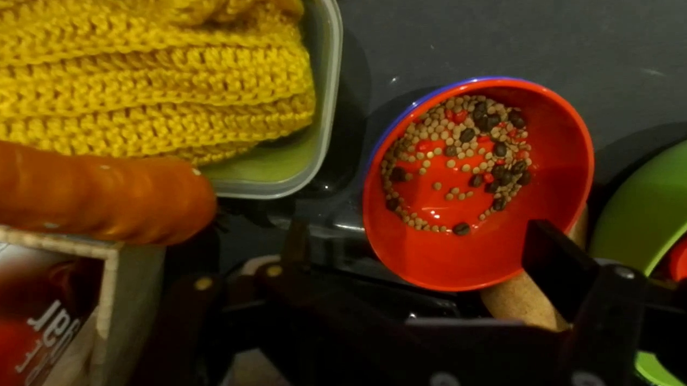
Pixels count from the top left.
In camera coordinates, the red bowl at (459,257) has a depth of 0.29 m.
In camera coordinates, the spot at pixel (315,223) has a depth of 0.30 m.
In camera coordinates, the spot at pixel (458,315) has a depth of 0.29 m.
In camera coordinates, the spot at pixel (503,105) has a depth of 0.25 m.
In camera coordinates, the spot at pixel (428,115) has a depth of 0.25 m.
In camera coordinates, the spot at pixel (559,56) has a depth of 0.25 m.
